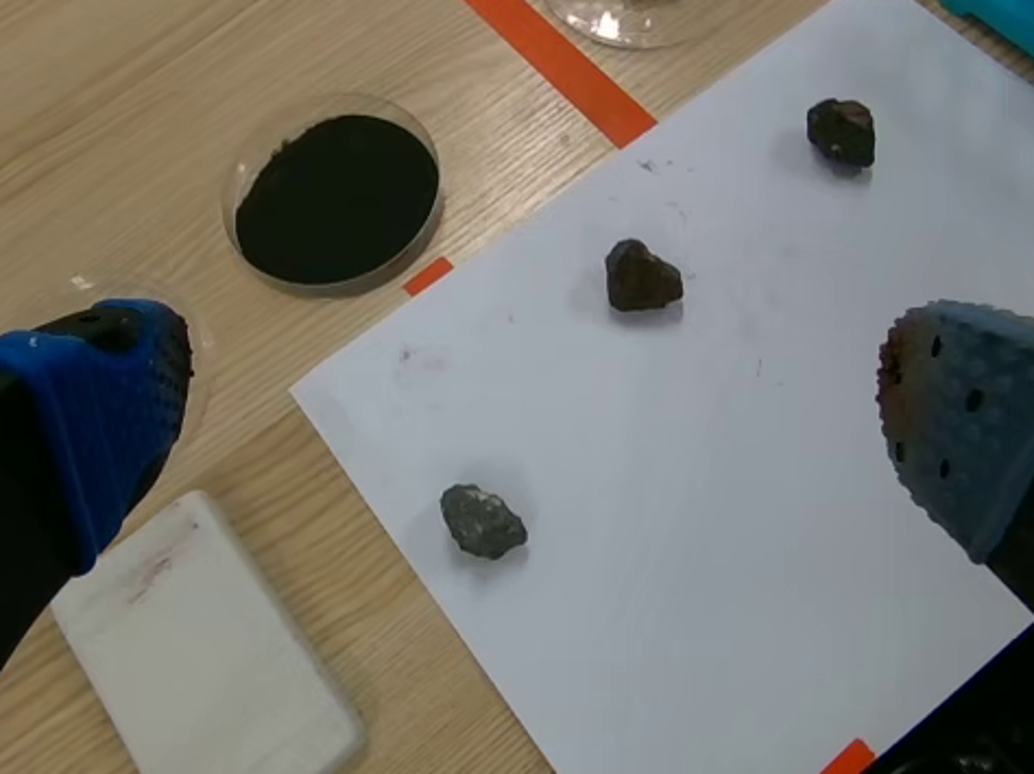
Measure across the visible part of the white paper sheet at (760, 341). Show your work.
True span ≈ 21.3 cm
Endpoints: (625, 150), (987, 659)
Apparent span = √((987 - 625)² + (659 - 150)²) = 625 px
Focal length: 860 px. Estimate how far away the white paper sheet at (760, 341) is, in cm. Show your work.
Distance from the camera = focal length × true span / apparent span = 860 × 21.3 / 625 = 29.3 cm
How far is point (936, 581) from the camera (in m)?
0.267
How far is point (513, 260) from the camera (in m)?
0.329
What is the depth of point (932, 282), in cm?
30.5
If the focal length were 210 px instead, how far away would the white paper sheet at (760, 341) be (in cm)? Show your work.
Distance from the camera = focal length × true span / apparent span = 210 × 21.3 / 625 = 7.2 cm
